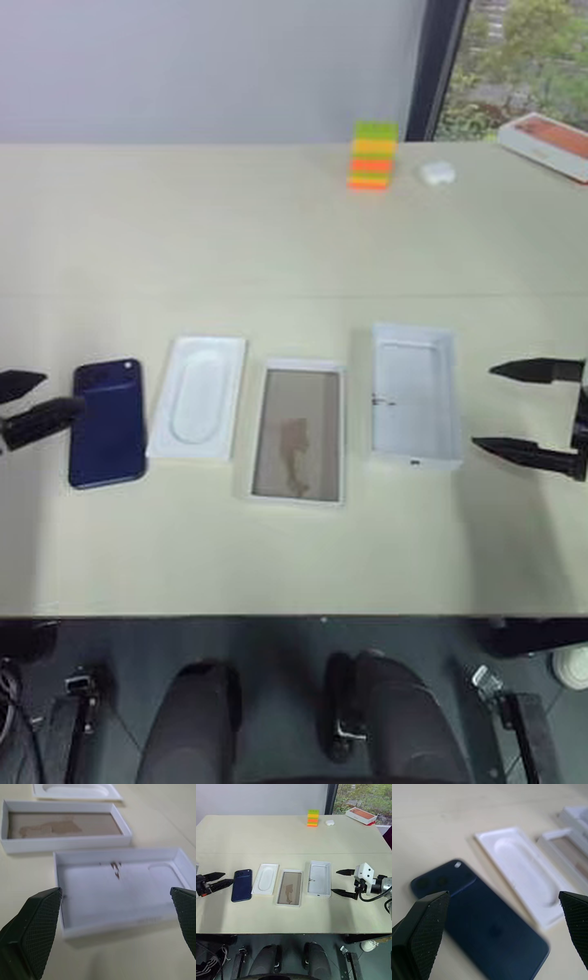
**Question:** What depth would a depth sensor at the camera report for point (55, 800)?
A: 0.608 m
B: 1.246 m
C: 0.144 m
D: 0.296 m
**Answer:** D: 0.296 m

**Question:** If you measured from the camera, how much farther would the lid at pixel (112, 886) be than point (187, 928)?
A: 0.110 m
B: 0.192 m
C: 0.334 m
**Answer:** A: 0.110 m

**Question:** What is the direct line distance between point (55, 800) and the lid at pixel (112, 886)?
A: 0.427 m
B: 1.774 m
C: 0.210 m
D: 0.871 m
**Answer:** C: 0.210 m

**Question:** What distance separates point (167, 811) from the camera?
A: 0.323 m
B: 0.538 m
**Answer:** A: 0.323 m

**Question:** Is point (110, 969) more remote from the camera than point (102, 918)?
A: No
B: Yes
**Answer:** A: No

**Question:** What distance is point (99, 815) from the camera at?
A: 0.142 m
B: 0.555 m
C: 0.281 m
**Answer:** C: 0.281 m

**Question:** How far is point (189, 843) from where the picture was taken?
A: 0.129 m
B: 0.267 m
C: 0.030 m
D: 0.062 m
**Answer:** B: 0.267 m

